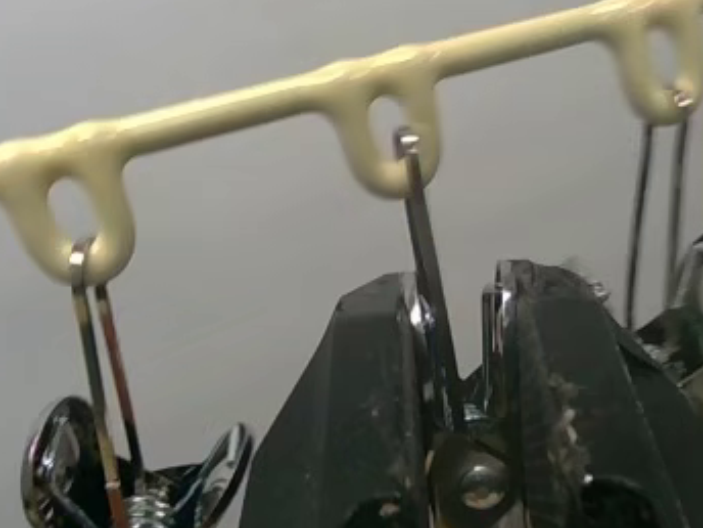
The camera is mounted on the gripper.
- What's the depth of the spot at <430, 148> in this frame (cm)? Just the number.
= 11.0
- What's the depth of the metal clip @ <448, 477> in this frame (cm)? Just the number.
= 8.8
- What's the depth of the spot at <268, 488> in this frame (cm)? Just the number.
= 6.9
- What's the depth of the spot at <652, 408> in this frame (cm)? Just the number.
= 7.2
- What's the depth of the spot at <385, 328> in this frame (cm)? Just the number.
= 8.6
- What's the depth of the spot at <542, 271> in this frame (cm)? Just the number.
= 9.5
